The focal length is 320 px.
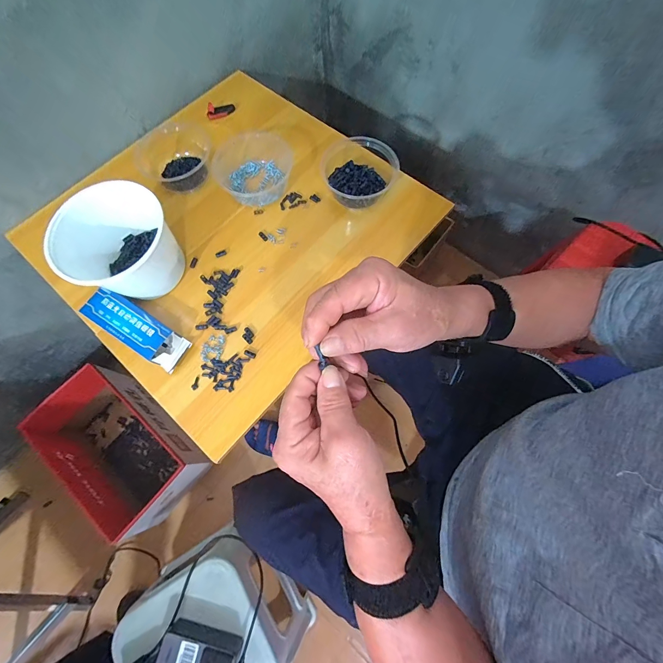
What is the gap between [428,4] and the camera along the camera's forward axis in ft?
1.991

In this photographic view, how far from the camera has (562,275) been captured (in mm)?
316

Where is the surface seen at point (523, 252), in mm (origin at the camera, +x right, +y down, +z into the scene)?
(581, -239, 971)

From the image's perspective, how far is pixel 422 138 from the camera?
0.872 meters

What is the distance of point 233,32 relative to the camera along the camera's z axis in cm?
71.1

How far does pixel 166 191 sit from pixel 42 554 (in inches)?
40.15

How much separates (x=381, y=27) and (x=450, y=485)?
919mm

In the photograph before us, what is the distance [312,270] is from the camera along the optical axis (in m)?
0.551

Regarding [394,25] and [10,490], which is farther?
[10,490]

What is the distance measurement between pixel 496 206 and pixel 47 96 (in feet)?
3.278

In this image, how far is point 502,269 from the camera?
106.0cm

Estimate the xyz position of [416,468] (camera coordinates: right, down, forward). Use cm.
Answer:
(12.4, 20.1, 46.9)

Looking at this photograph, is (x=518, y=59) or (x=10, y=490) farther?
(x=10, y=490)

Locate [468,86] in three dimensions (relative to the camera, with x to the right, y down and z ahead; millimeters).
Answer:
(306, -548, 718)

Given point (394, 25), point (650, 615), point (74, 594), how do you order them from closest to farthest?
point (650, 615) → point (394, 25) → point (74, 594)

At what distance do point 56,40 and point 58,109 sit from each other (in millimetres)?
96

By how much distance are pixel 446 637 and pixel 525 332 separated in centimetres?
27.3

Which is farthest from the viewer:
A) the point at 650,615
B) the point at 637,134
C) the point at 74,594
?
the point at 74,594

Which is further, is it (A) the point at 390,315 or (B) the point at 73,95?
(B) the point at 73,95

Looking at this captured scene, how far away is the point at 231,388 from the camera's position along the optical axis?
491mm

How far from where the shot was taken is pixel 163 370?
496 millimetres

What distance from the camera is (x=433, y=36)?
659 mm

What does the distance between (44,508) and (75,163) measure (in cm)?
92.7
